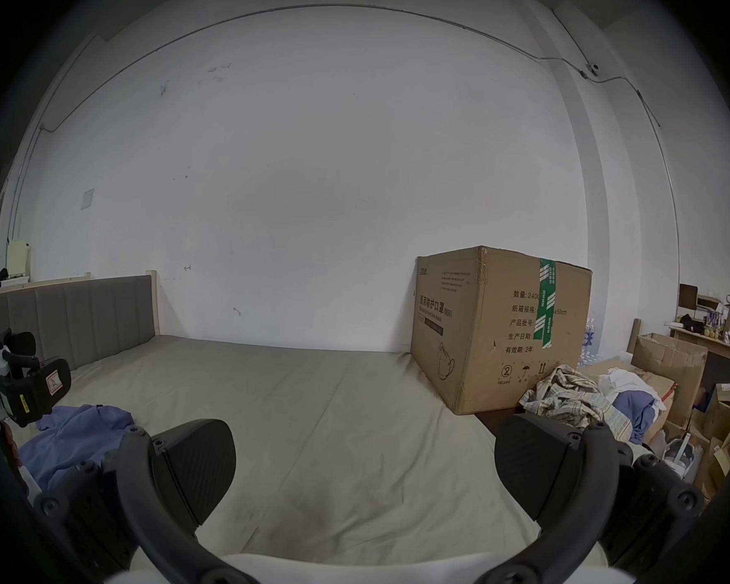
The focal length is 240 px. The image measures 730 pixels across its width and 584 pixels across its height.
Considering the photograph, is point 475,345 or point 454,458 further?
point 475,345

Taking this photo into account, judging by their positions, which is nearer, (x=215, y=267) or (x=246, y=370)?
(x=246, y=370)

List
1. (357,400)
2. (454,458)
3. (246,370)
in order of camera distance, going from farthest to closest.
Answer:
(246,370), (357,400), (454,458)

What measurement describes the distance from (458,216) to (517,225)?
1.346 ft

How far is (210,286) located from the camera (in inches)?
43.62

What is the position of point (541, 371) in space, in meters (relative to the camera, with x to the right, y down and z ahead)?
(0.588, 0.260, 0.612)

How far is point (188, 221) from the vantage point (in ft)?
3.487

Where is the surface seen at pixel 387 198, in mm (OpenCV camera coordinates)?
(111, -476, 1131)

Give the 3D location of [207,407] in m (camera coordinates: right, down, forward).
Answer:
(-0.451, 0.323, 0.518)

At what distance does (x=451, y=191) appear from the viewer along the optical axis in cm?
114.6

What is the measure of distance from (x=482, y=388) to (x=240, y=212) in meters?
1.315

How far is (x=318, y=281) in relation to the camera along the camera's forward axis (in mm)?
1147

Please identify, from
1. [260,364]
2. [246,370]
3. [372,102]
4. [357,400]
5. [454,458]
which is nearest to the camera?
[454,458]

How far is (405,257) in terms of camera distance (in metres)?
1.166

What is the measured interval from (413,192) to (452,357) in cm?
84.7

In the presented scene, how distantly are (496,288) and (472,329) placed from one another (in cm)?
13.2

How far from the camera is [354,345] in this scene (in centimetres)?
118.9

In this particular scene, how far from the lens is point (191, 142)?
1006 mm

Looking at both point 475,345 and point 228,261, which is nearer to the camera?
point 475,345

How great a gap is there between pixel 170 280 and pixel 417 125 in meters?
1.674

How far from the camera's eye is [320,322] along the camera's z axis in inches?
45.93

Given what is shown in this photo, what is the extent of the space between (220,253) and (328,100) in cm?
104.5

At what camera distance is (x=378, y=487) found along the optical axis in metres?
0.344
